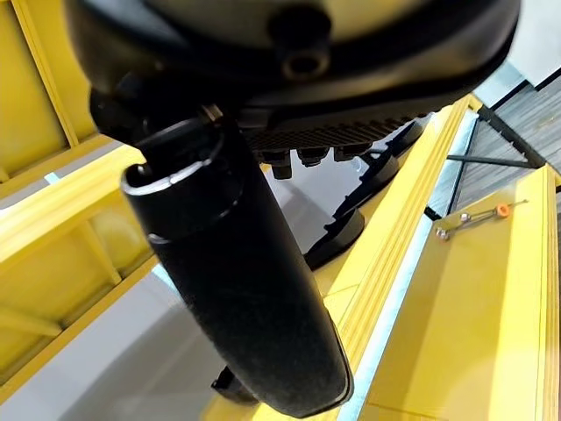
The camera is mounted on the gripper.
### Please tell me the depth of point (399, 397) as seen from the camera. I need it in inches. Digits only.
25.0

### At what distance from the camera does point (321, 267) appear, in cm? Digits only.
65.6

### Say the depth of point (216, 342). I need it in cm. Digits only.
6.8

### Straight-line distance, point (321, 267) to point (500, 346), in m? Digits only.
0.398

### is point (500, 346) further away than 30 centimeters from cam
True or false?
True.

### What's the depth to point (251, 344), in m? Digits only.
0.066

